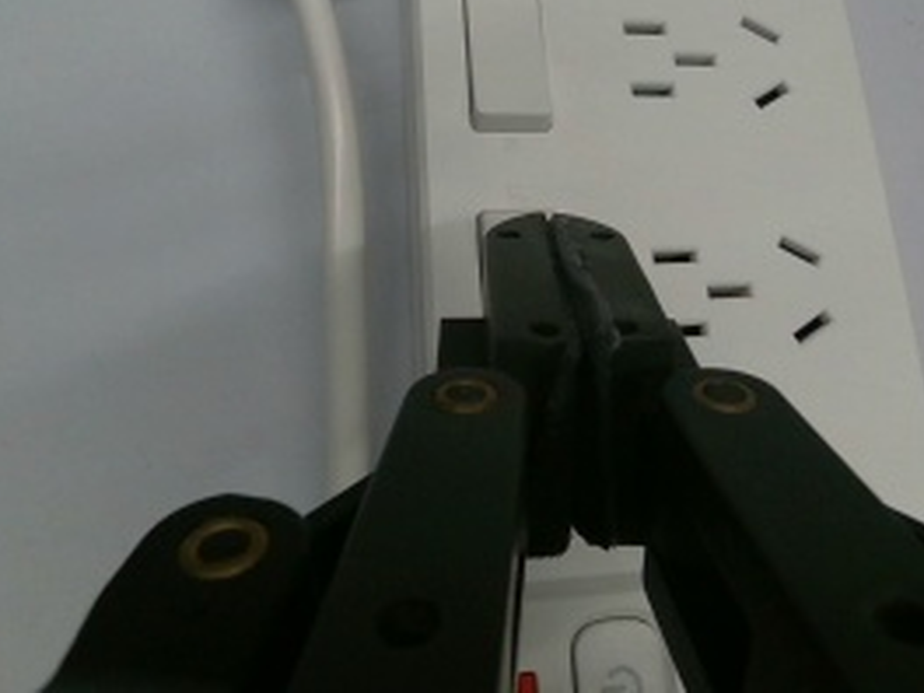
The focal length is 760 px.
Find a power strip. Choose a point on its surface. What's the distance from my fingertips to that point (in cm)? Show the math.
Where the fingertips would meet: pixel (562, 323), depth ≈ 11.4 cm
Power strip: pixel (638, 89), depth ≈ 13.9 cm
Ahead = object depth - fingertip depth = 13.9 - 11.4 = 2.5 cm
Right of the fingertips ≈ 1.6 cm
Down from the fingertips ≈ -4.1 cm
Total distance = √(ahead² + right² + down²) = √(2.5² + 1.6² + (-4.1)²) = 5.1 cm
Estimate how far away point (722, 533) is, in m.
0.063
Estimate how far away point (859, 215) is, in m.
0.139
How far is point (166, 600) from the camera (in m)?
0.054
